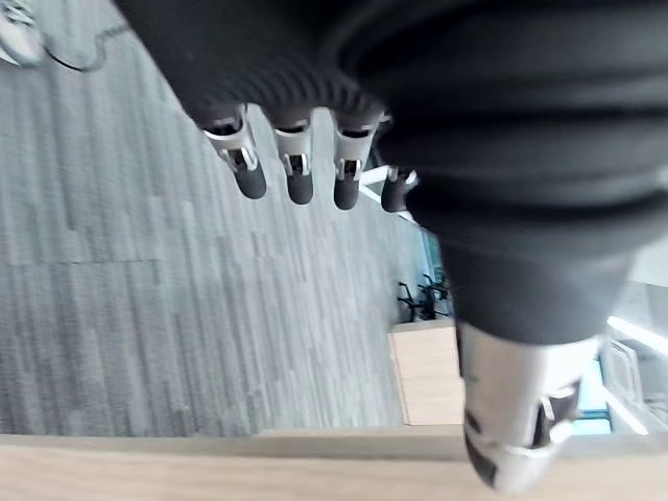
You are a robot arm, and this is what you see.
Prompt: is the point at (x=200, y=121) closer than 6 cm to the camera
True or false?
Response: False.

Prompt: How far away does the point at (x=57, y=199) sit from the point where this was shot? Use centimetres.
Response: Approximately 65.3 cm.

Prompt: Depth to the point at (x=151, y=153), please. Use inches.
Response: Approximately 35.1 in.

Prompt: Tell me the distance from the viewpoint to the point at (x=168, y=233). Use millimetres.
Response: Approximately 888 mm.

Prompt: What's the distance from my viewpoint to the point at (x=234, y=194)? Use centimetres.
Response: Approximately 121.1 cm.

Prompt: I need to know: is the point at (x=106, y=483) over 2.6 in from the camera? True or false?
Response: True.

